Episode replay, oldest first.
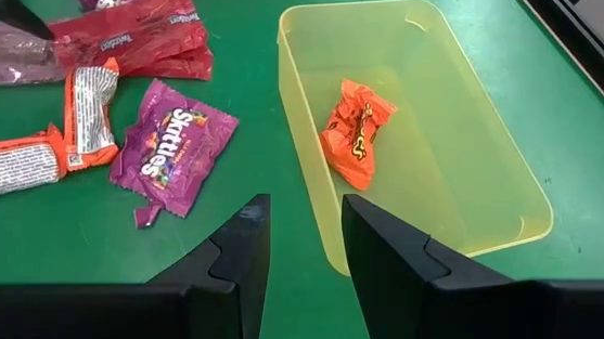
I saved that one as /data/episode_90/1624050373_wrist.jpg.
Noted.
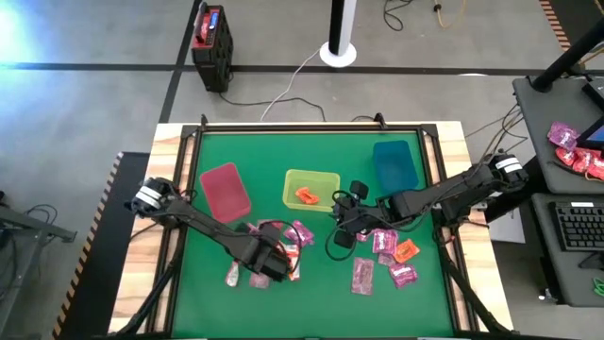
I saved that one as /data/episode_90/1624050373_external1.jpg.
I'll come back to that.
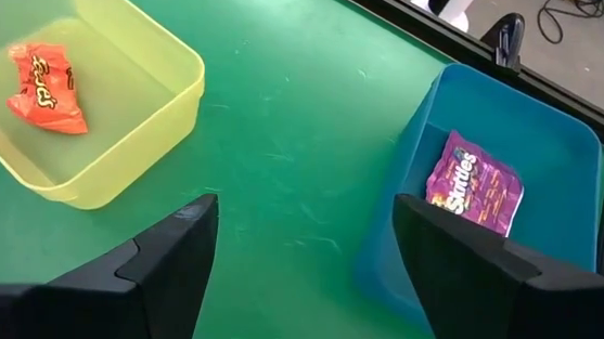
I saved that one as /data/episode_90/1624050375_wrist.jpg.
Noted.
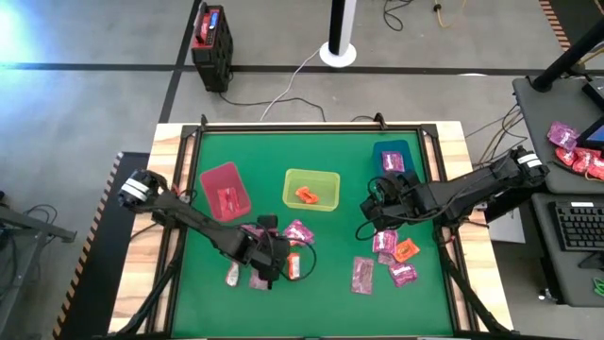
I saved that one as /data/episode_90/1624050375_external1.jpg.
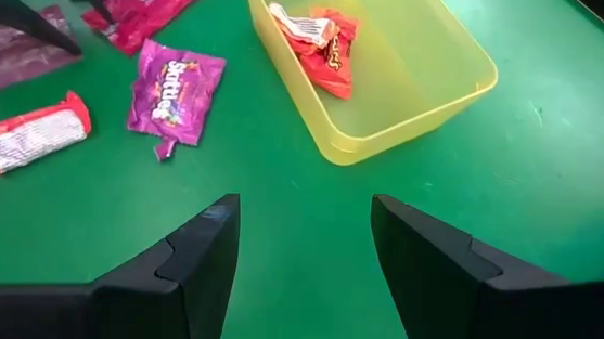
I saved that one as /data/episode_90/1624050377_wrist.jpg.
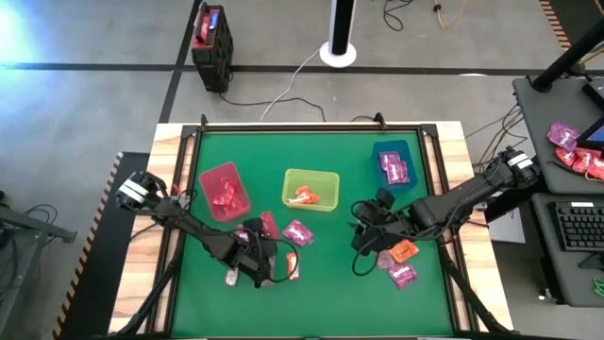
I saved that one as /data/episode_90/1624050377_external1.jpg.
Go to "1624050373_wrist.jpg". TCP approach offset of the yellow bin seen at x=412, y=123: 187 millimeters
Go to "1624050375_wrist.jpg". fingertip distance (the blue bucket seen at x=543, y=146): 268 millimeters
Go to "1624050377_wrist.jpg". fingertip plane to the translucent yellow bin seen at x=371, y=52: 235 millimeters
